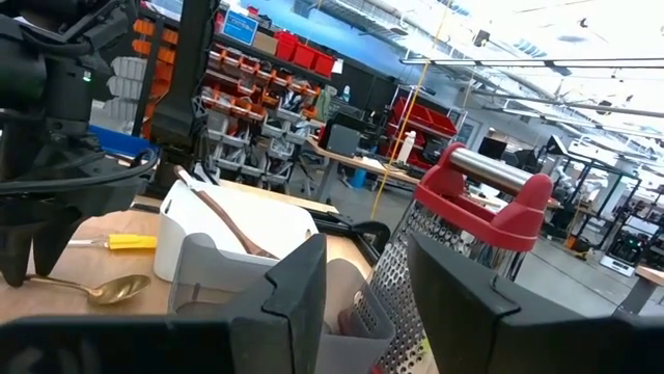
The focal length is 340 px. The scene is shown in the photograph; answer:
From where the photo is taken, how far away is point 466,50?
463.6 cm

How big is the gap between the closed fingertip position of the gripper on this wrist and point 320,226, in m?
0.581

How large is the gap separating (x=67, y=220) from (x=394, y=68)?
4.918 meters

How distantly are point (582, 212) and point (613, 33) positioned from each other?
2.262m

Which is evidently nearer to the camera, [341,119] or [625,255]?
[341,119]

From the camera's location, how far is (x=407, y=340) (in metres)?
0.319

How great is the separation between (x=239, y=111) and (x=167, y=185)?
5.265ft

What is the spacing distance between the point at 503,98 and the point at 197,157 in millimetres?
5196

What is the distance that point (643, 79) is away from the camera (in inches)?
169.72

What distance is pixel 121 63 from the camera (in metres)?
2.267

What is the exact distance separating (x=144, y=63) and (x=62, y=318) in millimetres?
2681

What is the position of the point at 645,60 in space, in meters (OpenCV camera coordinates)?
(3.598, -1.476, 3.844)

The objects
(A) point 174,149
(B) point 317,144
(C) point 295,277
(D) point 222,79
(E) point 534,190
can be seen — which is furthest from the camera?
(B) point 317,144

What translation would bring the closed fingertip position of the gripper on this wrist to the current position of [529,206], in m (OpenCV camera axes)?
(0.155, -0.004, 0.172)

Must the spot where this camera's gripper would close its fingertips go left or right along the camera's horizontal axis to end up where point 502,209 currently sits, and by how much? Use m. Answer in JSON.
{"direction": "right", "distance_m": 0.137}

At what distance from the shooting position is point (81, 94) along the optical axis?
0.285 m

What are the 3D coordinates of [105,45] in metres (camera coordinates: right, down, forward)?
(-0.198, -0.125, 0.289)

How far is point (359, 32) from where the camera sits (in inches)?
180.13

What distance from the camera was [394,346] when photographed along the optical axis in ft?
1.073

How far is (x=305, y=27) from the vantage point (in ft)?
14.585

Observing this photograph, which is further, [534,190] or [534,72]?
[534,72]

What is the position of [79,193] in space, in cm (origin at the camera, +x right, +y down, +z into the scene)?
(-21.8, 0.4, 28.7)

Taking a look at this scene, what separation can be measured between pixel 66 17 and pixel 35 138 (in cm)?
10.2

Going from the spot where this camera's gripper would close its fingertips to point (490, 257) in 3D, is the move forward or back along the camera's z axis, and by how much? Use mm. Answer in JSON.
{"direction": "forward", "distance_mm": 180}

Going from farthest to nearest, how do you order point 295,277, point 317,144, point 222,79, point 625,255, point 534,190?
1. point 625,255
2. point 317,144
3. point 222,79
4. point 534,190
5. point 295,277

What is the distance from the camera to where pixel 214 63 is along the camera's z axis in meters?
2.032

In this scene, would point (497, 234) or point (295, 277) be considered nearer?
point (295, 277)
